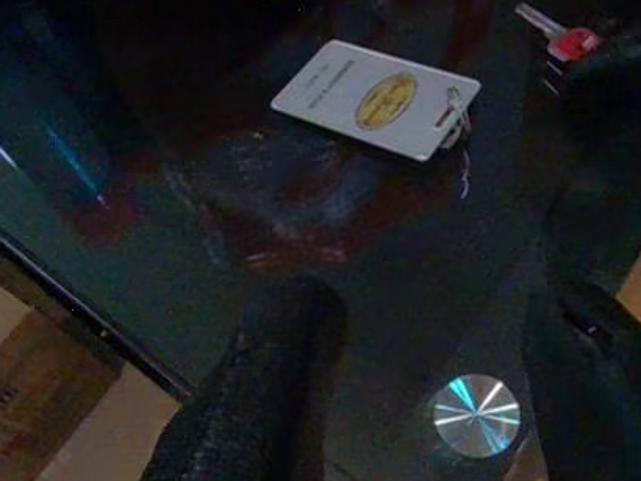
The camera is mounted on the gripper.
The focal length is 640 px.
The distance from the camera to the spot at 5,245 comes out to 11.6 in.
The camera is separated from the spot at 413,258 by 9.7 in.
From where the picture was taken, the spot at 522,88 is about 11.0 in away.
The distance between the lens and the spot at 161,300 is 10.2 in.
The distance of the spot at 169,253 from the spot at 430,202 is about 4.4 in.
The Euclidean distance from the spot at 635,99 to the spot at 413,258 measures 4.9 in.
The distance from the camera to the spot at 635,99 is 10.5 in.
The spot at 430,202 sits 10.1 in from the camera.
